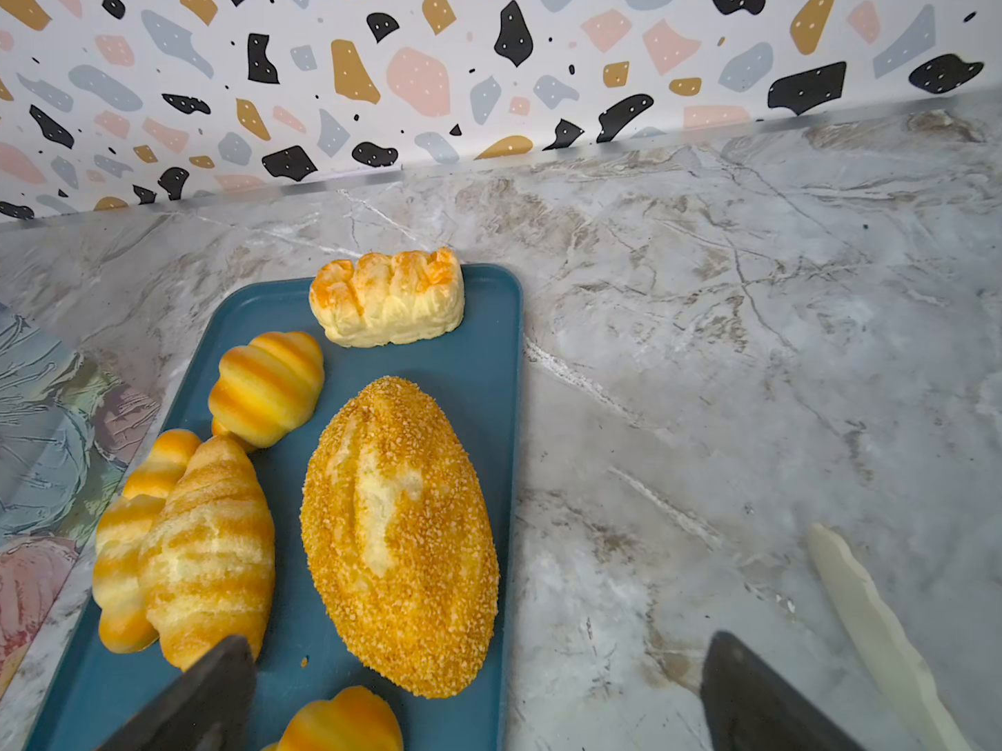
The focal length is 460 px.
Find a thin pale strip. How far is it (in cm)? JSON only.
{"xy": [880, 641], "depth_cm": 19.4}
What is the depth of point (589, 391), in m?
0.306
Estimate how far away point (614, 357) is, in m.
0.314
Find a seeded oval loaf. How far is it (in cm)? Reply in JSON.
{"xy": [399, 534], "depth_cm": 22.4}
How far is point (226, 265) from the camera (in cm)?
44.9
